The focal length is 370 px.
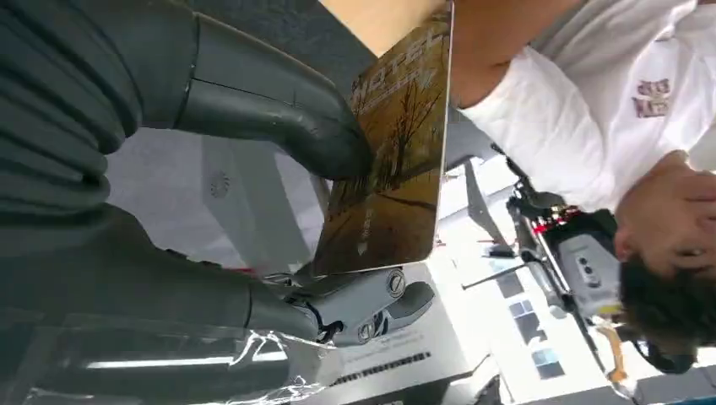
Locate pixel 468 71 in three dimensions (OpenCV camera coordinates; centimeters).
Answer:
(14.2, -17.4, 47.3)

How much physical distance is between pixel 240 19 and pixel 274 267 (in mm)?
881

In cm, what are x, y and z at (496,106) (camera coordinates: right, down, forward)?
(18.9, -13.6, 50.1)

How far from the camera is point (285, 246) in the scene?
3.854 feet

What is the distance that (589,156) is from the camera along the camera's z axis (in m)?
0.536

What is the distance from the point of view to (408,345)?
553.3 centimetres

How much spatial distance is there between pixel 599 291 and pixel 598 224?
0.286m

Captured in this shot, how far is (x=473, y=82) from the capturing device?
48.3 cm

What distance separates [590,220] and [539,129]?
131.1 cm

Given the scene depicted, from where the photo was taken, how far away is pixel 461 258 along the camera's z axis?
6.005 meters

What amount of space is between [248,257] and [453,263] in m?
5.372

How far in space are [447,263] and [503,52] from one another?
582.0 centimetres

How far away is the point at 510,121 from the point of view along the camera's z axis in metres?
0.514

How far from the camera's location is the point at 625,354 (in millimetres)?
1466

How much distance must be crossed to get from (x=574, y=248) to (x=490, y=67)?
1441 millimetres

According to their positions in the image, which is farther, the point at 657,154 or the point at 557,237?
the point at 557,237

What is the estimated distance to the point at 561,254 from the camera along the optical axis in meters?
1.675

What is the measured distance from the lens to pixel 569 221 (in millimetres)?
1667

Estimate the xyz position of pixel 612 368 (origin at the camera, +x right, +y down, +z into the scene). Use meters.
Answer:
(1.041, 0.671, 1.483)

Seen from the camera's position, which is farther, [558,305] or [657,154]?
[558,305]

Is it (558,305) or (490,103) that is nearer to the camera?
(490,103)
